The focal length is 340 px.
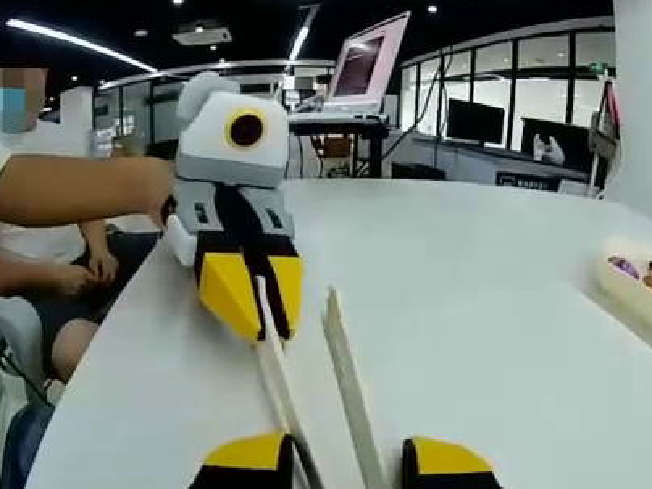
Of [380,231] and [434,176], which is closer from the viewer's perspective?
[380,231]

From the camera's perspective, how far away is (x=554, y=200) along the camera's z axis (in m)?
0.652

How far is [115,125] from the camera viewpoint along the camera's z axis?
496.9 centimetres

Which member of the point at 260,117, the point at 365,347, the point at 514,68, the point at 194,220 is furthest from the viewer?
the point at 514,68

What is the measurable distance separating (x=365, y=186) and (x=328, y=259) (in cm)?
34.1

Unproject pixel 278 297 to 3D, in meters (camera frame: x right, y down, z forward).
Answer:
(-0.024, 0.027, 0.172)

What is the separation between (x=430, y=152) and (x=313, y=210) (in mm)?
2433

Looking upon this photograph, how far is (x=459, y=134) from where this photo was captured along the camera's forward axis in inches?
99.88

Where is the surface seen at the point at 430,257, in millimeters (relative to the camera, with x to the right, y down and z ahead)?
(94, 11, 297)

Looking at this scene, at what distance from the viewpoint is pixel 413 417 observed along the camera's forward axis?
0.129m

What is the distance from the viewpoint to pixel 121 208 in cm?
30.5

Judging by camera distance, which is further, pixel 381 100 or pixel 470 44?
pixel 470 44

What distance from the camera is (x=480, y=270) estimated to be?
0.276 meters

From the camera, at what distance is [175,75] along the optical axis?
486.2 cm

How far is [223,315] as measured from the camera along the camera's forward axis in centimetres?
16.3

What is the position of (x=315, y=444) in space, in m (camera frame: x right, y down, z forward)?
(-0.005, 0.079, 0.118)

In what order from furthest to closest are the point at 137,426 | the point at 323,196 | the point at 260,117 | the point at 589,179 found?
the point at 589,179 → the point at 323,196 → the point at 260,117 → the point at 137,426

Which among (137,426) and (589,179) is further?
(589,179)

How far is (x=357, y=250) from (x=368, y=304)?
0.312ft

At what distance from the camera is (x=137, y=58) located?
4.516 metres

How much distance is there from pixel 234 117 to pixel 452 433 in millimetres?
228

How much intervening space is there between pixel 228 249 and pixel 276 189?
99mm

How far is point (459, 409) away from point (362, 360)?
0.055 meters
